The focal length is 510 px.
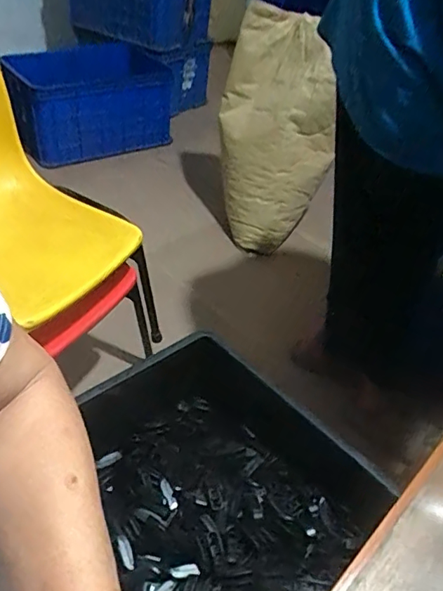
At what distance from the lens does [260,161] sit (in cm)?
163.2

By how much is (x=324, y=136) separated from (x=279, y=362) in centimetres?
71.4

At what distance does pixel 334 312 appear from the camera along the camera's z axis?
1359 millimetres

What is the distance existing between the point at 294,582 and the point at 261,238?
114.7 centimetres

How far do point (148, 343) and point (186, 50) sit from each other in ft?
5.14

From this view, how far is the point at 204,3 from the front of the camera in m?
2.03

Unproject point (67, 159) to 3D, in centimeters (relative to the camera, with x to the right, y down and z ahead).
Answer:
(-64.2, -56.3, 213.1)

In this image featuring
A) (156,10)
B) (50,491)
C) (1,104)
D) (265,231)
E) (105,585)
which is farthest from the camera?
(156,10)

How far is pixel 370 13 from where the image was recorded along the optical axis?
23.25 inches

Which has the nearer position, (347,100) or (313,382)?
(347,100)

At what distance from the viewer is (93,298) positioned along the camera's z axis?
118.4 centimetres

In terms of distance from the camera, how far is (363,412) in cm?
124.1

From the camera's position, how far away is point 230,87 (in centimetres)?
167.4

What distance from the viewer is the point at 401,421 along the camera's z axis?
3.899 ft

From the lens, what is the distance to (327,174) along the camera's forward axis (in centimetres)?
175.8

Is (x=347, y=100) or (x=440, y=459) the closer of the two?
(x=440, y=459)

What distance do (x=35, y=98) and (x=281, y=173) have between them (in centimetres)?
105.1

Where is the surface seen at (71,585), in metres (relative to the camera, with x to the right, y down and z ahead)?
(-0.076, 0.147, 0.260)

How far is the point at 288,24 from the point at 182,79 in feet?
3.50

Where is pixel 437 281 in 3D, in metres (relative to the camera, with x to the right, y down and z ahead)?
(0.490, -0.032, 1.172)

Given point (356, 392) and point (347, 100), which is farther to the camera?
point (356, 392)

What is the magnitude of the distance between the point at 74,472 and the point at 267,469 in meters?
0.60

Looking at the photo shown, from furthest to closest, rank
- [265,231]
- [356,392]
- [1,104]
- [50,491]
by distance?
[265,231], [356,392], [1,104], [50,491]
